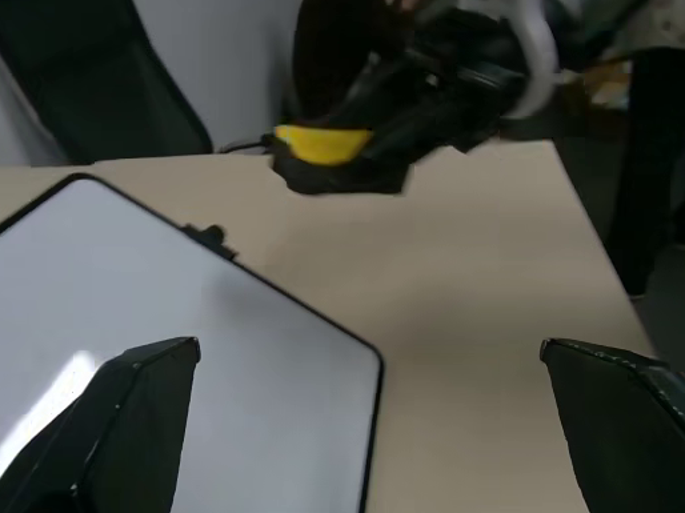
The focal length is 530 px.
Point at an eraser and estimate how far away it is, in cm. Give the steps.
Pixel: (319, 144)
Edge pixels: (286, 144), (362, 148)
Span in the image = √((362 - 286)² + (148 - 144)²) = 76 px
Real span ≈ 3.5 cm
Distance from the camera = focal length × real span / span in the image = 530 × 3.5 / 76 = 24.4 cm
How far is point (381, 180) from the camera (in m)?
0.26
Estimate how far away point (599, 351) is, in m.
0.09
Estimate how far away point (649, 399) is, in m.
0.07
